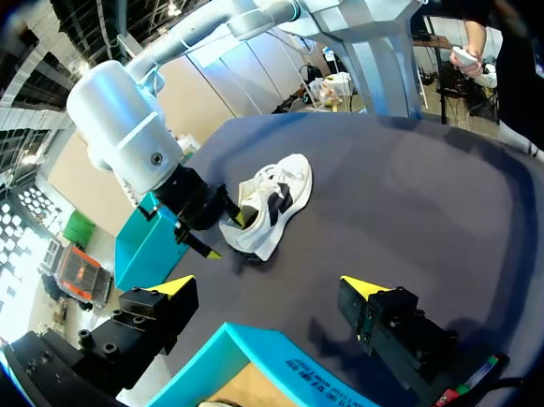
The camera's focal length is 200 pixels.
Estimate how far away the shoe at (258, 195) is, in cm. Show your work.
True size ≈ 13.2 cm
Endpoints: (241, 183), (290, 217)
Apparent size = √((290 − 241)² + (217 − 183)²) = 60 px
Depth = focal length × true size / apparent size = 200 × 13.2 / 60 = 44.0 cm
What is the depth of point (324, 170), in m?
0.495
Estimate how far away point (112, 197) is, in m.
2.032
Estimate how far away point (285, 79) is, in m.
2.553
